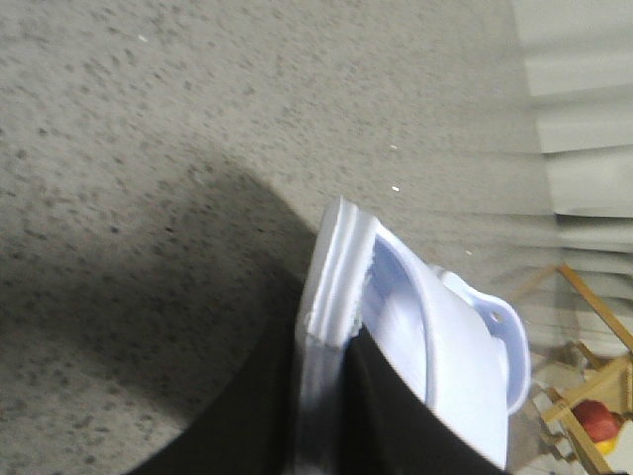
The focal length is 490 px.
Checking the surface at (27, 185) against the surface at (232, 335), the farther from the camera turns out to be the surface at (232, 335).
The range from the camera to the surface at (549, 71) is 63 cm.
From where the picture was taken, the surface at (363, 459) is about 8 cm away.
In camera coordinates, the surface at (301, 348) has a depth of 10 cm.
